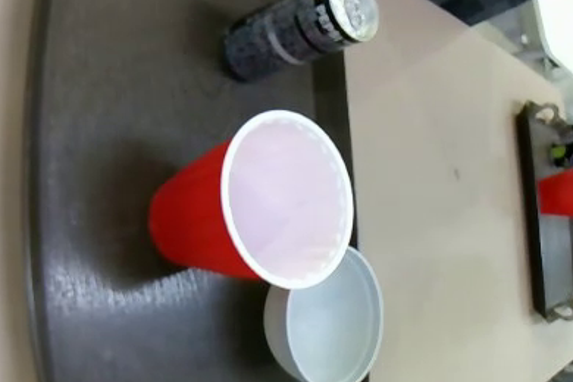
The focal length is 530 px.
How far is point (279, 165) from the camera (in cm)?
32.7
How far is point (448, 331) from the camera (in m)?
0.661
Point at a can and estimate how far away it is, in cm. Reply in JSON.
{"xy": [300, 25], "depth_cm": 36.2}
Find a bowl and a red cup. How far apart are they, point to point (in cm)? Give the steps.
Bowl: at (325, 321), depth: about 44.6 cm
Red cup: at (251, 216), depth: about 34.9 cm
Offset in the image plane: about 9.0 cm
Depth offset = 44.6 - 34.9 = 9.7 cm
Distance = sqrt(offset in the image plane^2 + depth offset^2) = sqrt(9.0^2 + 9.7^2) = 13.2 cm
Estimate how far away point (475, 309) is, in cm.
72.0
